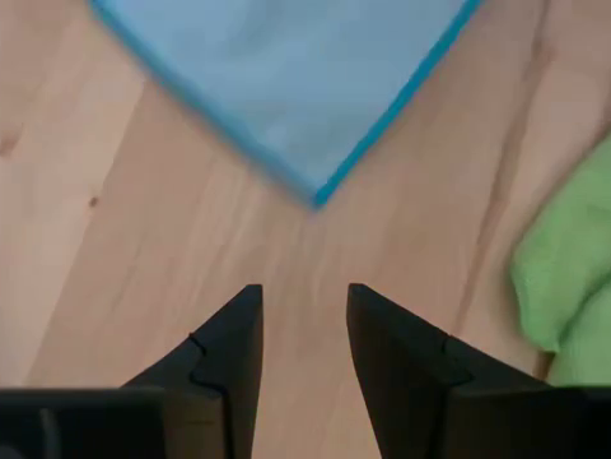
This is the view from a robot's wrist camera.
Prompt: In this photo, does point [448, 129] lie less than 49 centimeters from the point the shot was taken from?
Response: yes

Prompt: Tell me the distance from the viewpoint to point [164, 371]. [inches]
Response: 2.4 inches

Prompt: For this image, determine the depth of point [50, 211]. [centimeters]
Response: 18.5 centimeters

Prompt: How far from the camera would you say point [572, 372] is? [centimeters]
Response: 20.3 centimeters

